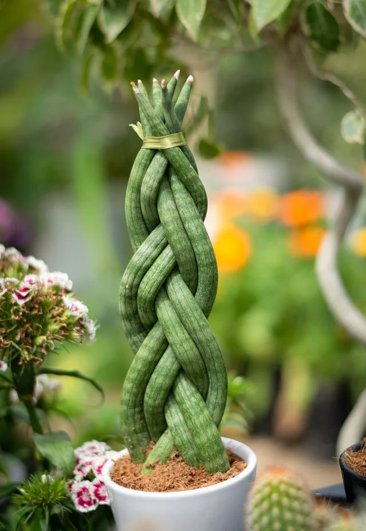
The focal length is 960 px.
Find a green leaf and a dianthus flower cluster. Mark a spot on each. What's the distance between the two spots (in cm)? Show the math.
Green leaf: pixel (72, 375), depth ≈ 86.1 cm
Dianthus flower cluster: pixel (90, 475), depth ≈ 79.7 cm
Offset across the image ≈ 7.9 cm
Depth offset = 86.1 - 79.7 = 6.4 cm
Total distance = √(offset across the image² + depth offset²) = √(7.9² + 6.4²) = 10.2 cm
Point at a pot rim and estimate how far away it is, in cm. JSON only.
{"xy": [192, 491], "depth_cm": 69.6}
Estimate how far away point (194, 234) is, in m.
0.73
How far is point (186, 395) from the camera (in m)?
0.74
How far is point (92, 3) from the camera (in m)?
0.90
